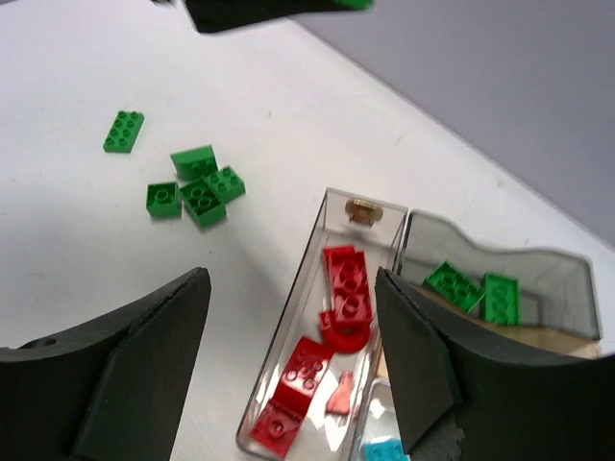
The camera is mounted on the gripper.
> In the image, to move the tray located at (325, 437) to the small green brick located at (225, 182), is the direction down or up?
up
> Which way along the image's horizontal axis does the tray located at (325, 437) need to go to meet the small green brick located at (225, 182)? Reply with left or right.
left
